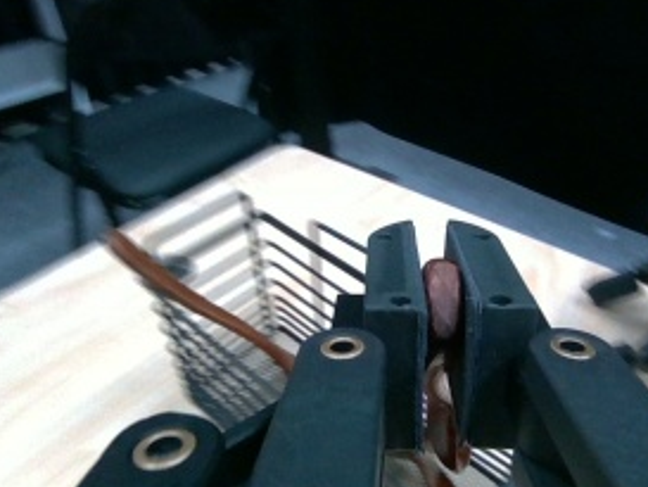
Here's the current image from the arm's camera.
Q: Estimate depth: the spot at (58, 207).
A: 1661mm
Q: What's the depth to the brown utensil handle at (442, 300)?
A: 87mm
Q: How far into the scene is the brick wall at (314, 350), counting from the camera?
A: not in frame
